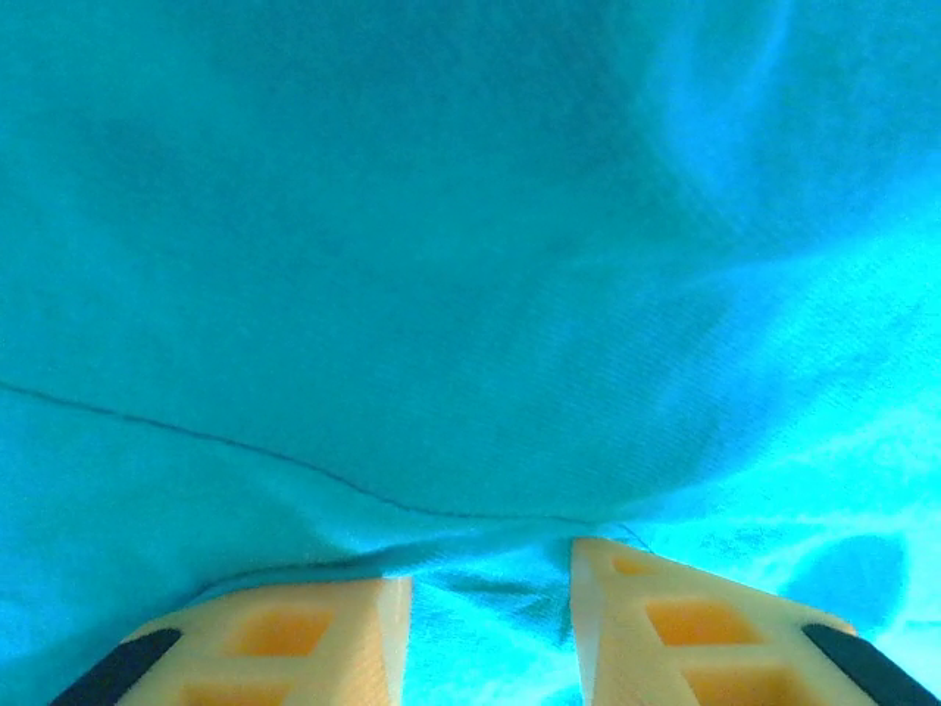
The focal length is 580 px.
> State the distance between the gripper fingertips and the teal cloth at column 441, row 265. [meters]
~0.052 meters
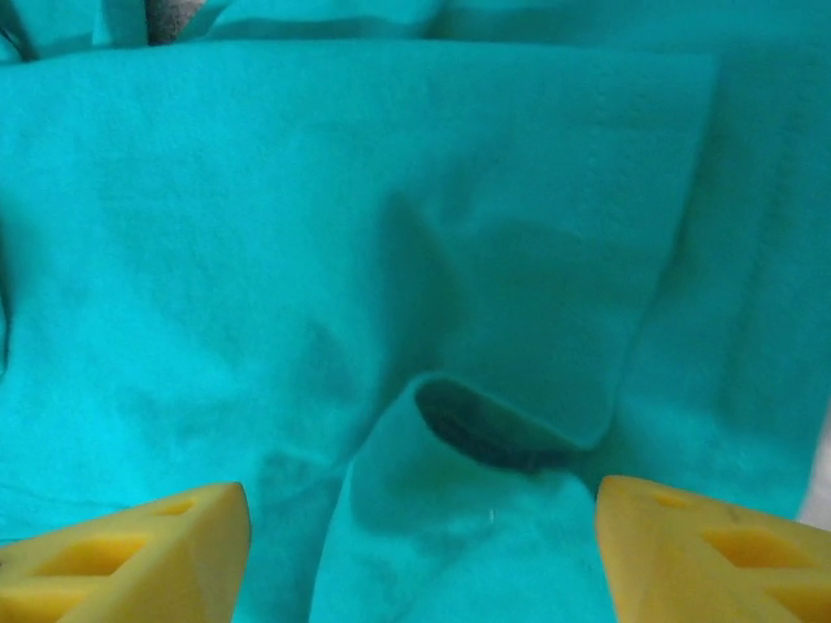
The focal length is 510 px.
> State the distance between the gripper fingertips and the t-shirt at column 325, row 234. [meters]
~0.067 meters
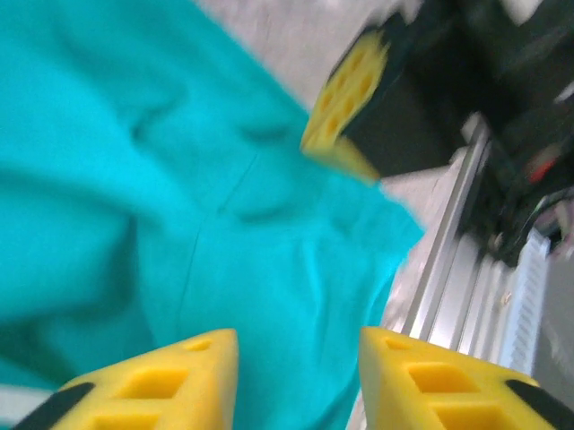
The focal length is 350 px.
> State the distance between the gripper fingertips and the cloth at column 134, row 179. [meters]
~0.135 meters
